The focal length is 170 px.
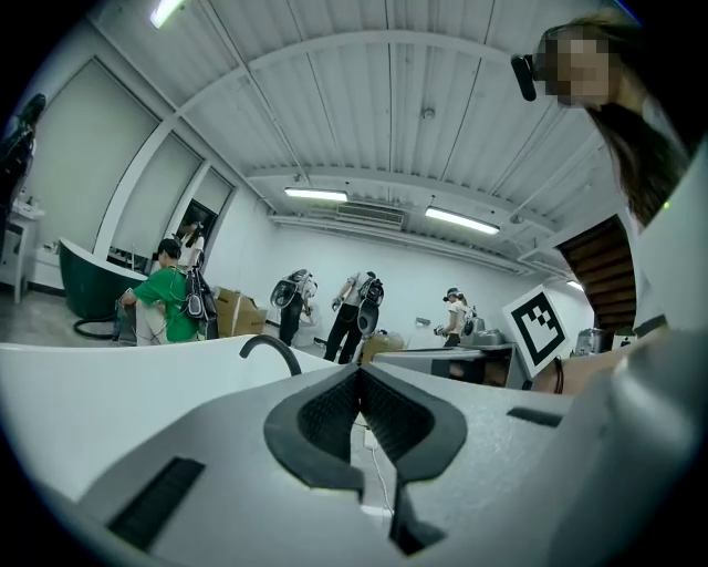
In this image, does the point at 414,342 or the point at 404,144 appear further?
the point at 414,342

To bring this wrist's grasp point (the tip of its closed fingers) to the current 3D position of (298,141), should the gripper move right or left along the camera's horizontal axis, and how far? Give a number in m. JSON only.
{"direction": "left", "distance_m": 0.832}

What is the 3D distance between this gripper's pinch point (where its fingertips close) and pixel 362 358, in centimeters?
292.6

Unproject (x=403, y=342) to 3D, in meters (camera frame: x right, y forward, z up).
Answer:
(0.776, 2.592, -1.006)

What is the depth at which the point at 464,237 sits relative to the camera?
3208 mm

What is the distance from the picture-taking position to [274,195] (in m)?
3.492

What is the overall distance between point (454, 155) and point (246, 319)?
3.722 meters

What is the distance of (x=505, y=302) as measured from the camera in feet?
10.298

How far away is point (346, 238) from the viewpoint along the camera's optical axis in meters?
3.901

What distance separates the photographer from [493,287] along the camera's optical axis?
3239mm

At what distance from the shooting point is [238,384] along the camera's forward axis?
87.3 cm

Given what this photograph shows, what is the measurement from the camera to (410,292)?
3495 millimetres

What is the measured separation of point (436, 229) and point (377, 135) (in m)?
2.322

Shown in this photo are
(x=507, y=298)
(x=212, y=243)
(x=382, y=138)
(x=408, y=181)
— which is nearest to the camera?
(x=382, y=138)

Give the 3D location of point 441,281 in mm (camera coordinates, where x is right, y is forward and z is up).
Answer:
(1894, 3438, -7)

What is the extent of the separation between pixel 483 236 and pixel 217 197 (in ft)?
17.767

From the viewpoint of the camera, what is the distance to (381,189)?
8.597 ft

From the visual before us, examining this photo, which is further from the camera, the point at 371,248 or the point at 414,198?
the point at 371,248

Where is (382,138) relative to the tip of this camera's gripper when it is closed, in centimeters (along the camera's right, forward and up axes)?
(31.3, 155.2, 179.5)

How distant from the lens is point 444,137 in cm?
139.4

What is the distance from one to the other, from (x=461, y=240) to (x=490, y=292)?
1381 mm

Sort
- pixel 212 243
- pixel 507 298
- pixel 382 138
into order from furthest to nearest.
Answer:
1. pixel 507 298
2. pixel 212 243
3. pixel 382 138

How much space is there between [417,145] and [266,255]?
4117 millimetres

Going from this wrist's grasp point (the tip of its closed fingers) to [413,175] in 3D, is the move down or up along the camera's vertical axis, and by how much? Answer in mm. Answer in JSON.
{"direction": "up", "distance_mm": 1579}

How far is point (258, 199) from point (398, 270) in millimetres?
3668

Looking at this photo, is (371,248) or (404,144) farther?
(371,248)

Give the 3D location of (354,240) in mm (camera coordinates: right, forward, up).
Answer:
(-31, 3865, 959)
